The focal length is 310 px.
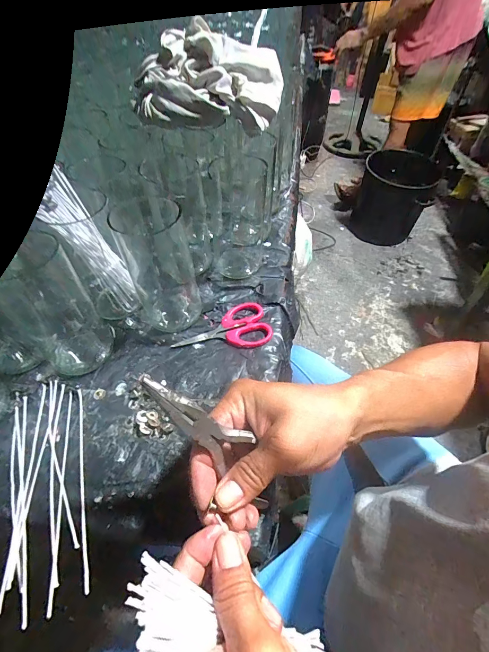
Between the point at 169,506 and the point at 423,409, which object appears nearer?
the point at 169,506

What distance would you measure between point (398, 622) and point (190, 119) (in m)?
0.563

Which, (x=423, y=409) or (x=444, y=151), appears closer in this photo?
(x=423, y=409)

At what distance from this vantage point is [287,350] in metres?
0.371

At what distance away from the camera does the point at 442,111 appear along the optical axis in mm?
1765

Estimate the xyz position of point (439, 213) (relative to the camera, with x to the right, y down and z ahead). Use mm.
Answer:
(1153, -667, 1825)

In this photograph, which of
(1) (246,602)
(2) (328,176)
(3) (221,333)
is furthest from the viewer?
(2) (328,176)

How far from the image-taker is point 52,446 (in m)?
0.289

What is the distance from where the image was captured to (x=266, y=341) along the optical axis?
0.358m

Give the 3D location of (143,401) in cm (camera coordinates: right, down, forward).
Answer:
(-10.2, 7.7, 31.4)

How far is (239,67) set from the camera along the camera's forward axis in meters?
0.439

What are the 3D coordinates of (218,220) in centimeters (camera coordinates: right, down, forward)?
(-3.9, -15.6, 45.7)

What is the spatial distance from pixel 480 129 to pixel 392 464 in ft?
6.480

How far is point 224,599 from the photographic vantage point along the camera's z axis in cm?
17.2

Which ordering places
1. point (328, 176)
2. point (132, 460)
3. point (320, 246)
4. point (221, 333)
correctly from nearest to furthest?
point (132, 460), point (221, 333), point (320, 246), point (328, 176)

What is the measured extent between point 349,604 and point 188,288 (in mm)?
372

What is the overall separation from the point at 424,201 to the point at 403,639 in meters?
1.625

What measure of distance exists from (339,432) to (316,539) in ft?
0.996

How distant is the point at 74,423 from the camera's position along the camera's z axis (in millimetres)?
303

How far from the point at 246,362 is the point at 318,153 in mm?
2262

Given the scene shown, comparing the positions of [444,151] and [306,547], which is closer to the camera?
[306,547]

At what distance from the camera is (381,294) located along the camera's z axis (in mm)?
1438

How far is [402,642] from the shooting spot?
0.713 feet
